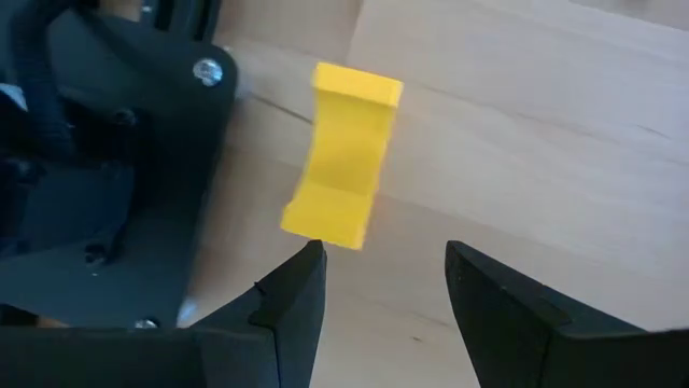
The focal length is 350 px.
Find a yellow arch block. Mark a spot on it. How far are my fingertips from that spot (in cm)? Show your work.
Where the fingertips would meet: pixel (380, 258), depth ≈ 11.0 cm
Yellow arch block: pixel (326, 215), depth ≈ 13.8 cm
Ahead = object depth - fingertip depth = 13.8 - 11.0 = 2.8 cm
Right of the fingertips ≈ -1.8 cm
Down from the fingertips ≈ -1.2 cm
Straight-line distance = √(ahead² + right² + down²) = √(2.8² + (-1.8)² + (-1.2)²) = 3.5 cm
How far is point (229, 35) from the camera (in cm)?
14.9
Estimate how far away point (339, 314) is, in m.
0.157
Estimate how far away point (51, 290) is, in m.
0.140
